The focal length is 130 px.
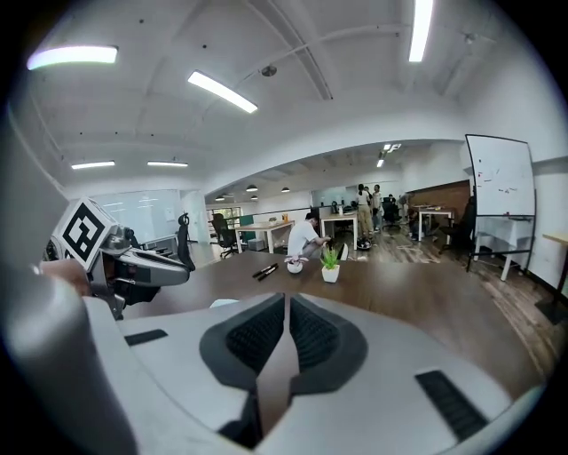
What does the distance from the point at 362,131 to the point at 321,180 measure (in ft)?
10.251

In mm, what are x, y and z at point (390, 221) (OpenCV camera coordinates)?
(3647, -247, 4106)

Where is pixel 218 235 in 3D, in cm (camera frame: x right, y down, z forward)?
(-167.0, 15.6, 302.2)

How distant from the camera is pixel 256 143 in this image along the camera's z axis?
3282 mm

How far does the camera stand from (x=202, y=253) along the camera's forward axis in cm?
386.9

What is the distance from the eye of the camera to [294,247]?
6.254ft

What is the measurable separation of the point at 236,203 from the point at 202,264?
135.61 inches

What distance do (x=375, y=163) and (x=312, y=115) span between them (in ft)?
11.149

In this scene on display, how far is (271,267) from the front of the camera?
607 mm

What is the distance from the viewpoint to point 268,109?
2663 millimetres

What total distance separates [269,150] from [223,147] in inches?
83.05

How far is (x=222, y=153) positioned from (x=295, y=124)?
9.234 ft

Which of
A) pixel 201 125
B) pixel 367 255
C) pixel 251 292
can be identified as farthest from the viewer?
pixel 201 125

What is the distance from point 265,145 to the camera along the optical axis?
316.1cm

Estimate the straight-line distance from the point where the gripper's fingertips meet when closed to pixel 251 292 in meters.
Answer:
0.378

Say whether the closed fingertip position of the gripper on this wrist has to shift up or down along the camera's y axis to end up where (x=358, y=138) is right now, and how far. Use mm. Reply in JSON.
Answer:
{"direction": "up", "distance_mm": 1807}

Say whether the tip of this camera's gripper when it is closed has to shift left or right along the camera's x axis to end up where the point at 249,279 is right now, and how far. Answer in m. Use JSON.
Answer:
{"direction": "left", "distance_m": 0.150}

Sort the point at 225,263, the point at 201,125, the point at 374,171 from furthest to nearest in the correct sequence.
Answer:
the point at 374,171 → the point at 201,125 → the point at 225,263

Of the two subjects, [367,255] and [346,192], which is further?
[346,192]

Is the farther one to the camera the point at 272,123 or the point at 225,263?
the point at 272,123

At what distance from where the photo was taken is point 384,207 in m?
4.111

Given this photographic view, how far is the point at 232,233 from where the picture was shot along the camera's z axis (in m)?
3.058

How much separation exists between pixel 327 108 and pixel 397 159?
3663mm

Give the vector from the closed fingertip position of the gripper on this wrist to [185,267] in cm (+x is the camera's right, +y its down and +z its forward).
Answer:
(-15.4, 0.7, 6.9)

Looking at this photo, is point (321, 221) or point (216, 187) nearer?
point (321, 221)

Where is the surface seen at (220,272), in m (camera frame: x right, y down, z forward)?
(-0.337, 0.219, 0.611)

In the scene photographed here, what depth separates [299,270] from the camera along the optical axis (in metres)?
0.525
